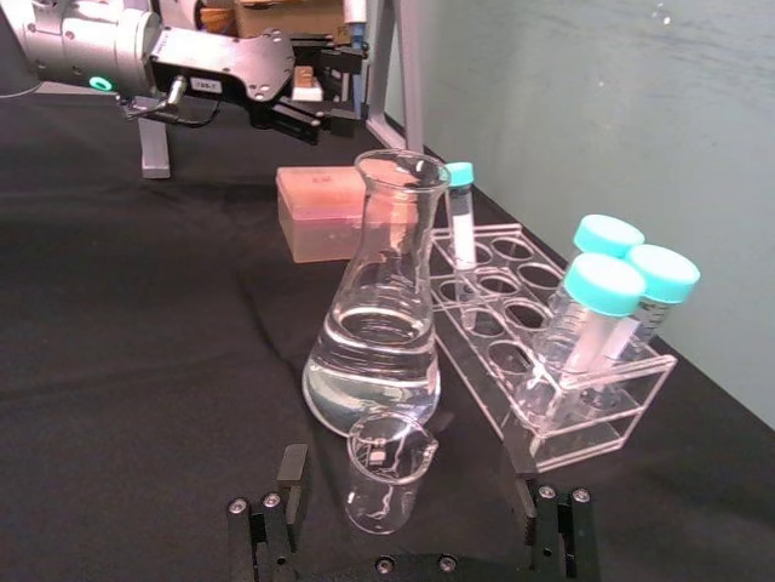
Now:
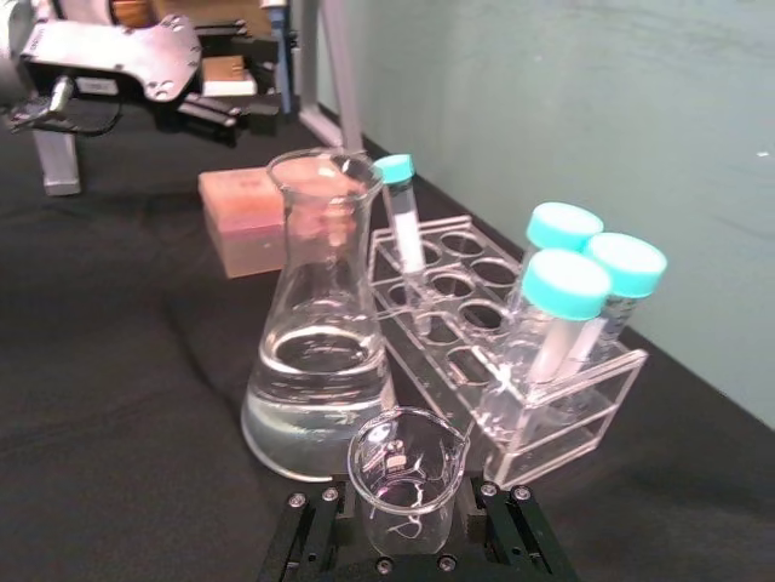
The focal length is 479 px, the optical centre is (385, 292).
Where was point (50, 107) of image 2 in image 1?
[168, 100]
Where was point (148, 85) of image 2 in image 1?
[249, 87]
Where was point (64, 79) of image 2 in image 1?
[180, 78]
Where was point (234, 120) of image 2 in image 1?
[318, 122]
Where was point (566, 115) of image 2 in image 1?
[625, 140]
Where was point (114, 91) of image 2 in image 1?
[219, 90]
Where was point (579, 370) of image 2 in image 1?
[610, 366]
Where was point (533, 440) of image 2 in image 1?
[561, 427]
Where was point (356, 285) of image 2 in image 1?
[415, 272]
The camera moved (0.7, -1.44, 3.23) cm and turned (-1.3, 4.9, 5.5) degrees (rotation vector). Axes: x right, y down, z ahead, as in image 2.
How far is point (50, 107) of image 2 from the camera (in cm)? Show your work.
Same point in image 1: (168, 100)
Lens distortion: small
Corrected for the turn = (168, 100) rotated by (1.3, -4.9, -5.5) degrees = (95, 103)
Parallax in x = 95 - 50 = 45 px
Pixels from centre = 95 - 385 = -290 px
Depth = (focal length * move right - pixels from centre * move ahead) / parallax = (479 * 0.7 - (-290) * 3.23) / 45 = (335.3 - (-936.7)) / 45 = 1272 / 45 = 28.3 cm
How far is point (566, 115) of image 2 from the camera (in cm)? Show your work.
Same point in image 1: (625, 140)
Lens distortion: small
Corrected for the turn = (625, 140) rotated by (1.3, -4.9, -5.5) degrees = (562, 114)
Parallax in x = 562 - 566 = -4 px, too small to triangulate
Estimated depth ≈ 80.3 cm
